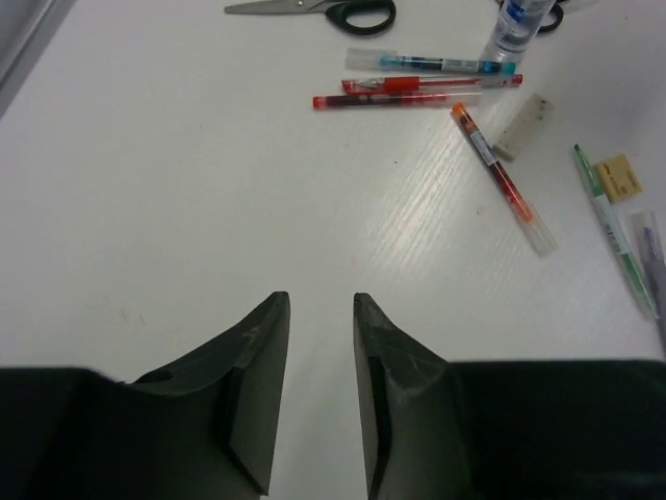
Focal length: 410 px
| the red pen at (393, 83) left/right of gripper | Right. |
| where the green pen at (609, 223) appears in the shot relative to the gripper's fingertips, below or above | Above. |
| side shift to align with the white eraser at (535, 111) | Right by 164 millimetres. |
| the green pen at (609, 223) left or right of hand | Right. |
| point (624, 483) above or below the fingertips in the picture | Below. |
